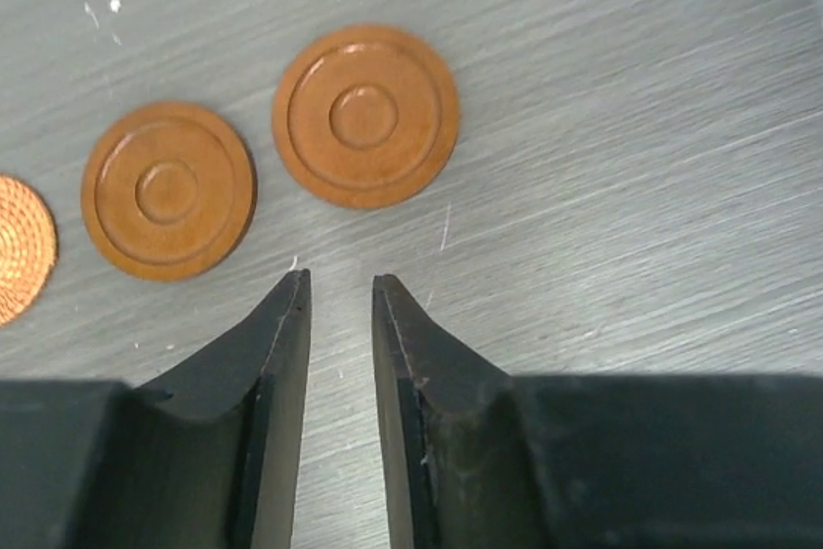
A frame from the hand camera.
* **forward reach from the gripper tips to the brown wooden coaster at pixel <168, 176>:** 168 millimeters
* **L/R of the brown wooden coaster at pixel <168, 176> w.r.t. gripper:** left
